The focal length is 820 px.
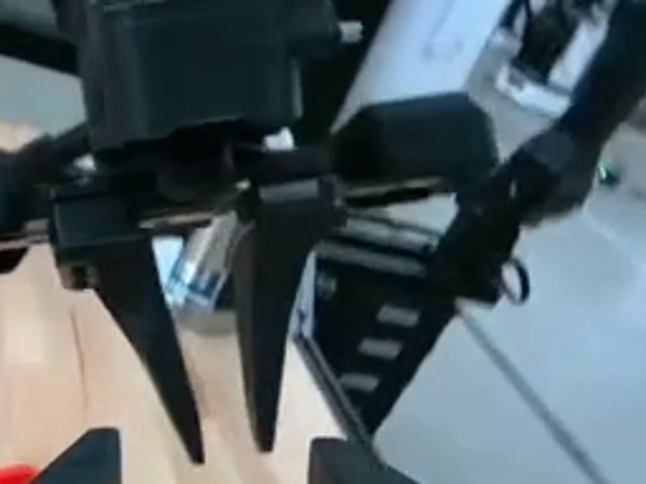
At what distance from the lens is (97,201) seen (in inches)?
9.26

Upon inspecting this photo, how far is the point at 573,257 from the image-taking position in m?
4.067

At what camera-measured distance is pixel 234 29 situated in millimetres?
203

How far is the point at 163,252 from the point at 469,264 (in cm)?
33.9

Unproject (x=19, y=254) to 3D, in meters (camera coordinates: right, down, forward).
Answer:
(-0.103, 0.004, 0.267)

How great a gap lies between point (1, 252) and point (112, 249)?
0.055 metres

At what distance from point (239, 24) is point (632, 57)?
0.610 metres

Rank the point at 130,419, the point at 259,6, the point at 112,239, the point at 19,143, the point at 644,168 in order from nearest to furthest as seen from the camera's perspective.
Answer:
the point at 259,6 → the point at 112,239 → the point at 130,419 → the point at 19,143 → the point at 644,168

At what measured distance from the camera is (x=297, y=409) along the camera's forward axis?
1.845ft

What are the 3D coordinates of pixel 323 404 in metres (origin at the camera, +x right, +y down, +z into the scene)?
(-0.001, 0.114, 0.580)

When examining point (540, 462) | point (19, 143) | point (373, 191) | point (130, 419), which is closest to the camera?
point (373, 191)

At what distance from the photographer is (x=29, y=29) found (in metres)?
0.864

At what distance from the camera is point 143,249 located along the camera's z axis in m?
0.237

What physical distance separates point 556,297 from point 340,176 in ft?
10.998

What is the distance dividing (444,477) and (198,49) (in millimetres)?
1996

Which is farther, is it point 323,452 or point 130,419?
point 130,419

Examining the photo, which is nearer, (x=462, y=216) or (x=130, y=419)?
(x=130, y=419)

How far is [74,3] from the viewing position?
25.4cm

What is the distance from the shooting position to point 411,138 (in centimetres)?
25.8

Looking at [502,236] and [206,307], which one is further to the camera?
[502,236]

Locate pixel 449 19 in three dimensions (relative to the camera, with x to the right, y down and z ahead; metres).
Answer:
(0.559, -1.030, 4.155)

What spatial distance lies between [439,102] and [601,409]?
272.7 centimetres

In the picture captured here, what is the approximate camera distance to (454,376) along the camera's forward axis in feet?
8.421
